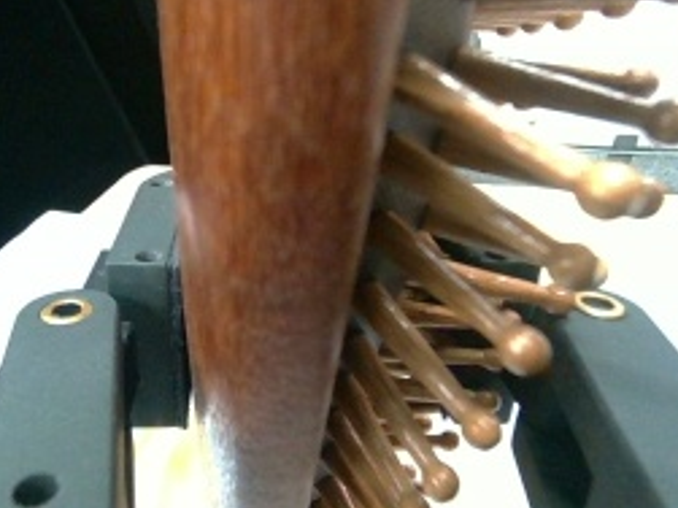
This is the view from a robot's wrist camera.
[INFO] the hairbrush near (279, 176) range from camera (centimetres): 5.0
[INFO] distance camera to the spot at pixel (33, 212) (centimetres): 116.4
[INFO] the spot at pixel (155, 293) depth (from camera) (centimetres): 7.9
